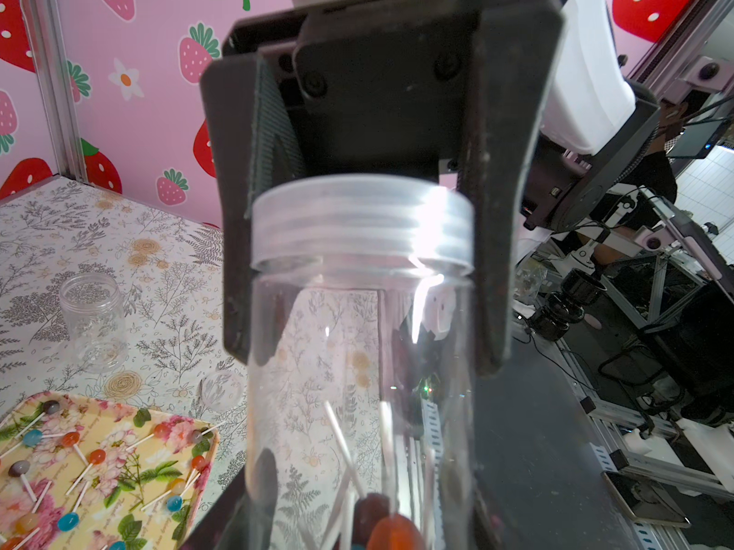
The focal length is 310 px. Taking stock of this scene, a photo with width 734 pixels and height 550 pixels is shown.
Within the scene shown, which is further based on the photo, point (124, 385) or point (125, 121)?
point (125, 121)

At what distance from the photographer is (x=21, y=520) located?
0.265m

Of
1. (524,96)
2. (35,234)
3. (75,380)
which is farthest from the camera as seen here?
(35,234)

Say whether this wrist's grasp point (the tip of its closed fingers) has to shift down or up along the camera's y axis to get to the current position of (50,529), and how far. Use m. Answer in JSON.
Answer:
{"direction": "down", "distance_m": 0.170}

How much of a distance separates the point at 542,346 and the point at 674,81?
55.7 centimetres

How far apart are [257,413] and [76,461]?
41.2 cm

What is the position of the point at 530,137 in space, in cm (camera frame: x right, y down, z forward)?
(3.5, -2.7, 6.7)

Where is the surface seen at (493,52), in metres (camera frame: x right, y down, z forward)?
(0.027, -0.045, 0.068)

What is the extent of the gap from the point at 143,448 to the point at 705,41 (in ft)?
3.091

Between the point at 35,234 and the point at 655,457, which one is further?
the point at 655,457

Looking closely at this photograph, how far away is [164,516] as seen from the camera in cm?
31.0

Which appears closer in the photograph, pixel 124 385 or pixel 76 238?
pixel 124 385

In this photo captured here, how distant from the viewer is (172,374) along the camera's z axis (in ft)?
1.385

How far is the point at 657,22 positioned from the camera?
19.84 inches

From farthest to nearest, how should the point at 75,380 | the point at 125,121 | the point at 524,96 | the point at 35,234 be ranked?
the point at 125,121, the point at 35,234, the point at 75,380, the point at 524,96

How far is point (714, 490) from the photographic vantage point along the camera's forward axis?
2.015 ft

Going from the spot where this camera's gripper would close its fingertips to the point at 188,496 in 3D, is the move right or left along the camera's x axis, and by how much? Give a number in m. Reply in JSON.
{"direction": "left", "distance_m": 0.196}

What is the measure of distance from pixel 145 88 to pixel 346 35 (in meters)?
0.709

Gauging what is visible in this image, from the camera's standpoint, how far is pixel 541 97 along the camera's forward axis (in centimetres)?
6.7

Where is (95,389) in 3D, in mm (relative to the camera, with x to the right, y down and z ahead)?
(-342, 136, 375)

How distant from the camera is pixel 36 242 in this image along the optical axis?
499 millimetres

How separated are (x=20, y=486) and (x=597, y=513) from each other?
777 mm

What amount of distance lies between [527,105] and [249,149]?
6.5cm

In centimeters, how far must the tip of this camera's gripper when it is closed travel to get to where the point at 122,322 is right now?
44.8

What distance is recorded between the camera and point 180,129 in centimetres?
62.3

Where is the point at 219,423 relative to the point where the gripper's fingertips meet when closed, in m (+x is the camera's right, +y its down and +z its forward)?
(-0.193, 0.131, 0.304)

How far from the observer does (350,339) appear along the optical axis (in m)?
0.062
